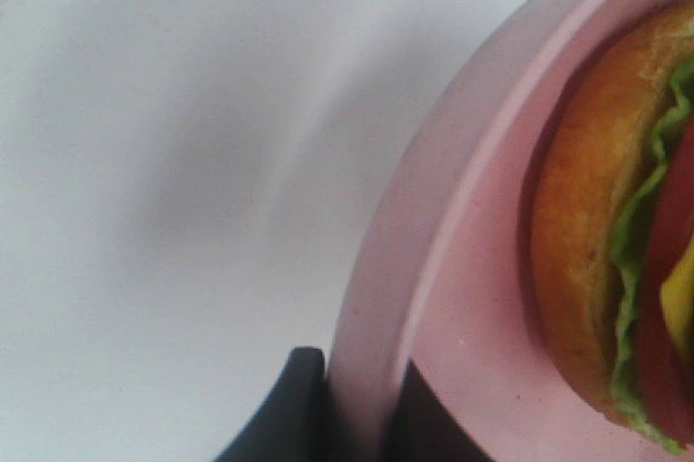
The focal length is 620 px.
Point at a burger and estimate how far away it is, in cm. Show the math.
Pixel: (637, 222)
Opposite edges: (637, 24), (637, 430)
Apparent span = 430 - 24 = 406 px
Actual span: about 8.5 cm
Distance = focal length * actual span / apparent span = 620 * 8.5 / 406 = 13.0 cm
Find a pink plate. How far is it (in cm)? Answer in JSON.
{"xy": [521, 420], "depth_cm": 15.3}
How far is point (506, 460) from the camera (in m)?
0.152
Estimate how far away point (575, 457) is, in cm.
16.5
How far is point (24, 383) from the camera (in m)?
0.185
